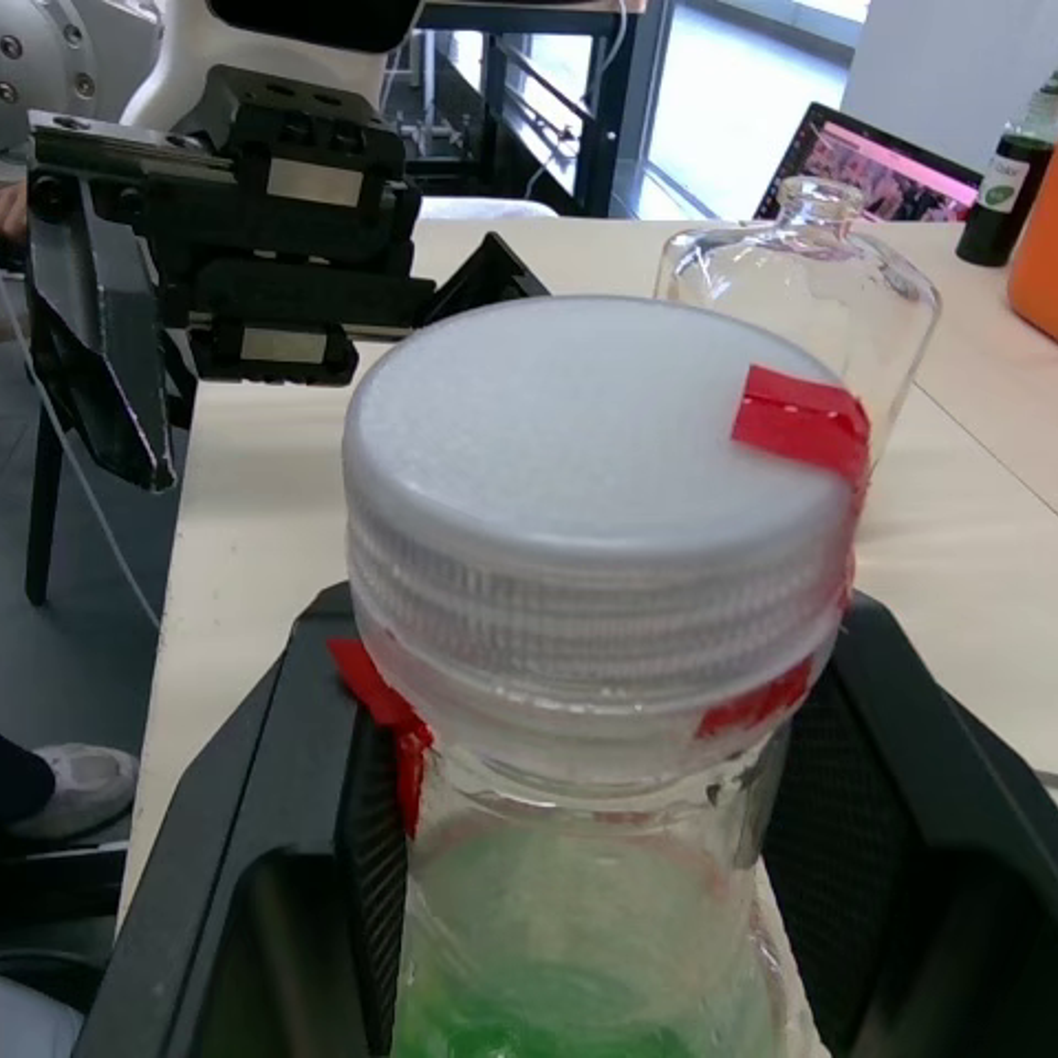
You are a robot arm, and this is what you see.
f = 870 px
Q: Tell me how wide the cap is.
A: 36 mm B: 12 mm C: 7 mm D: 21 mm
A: A
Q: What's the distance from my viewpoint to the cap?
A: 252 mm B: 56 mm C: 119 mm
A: B
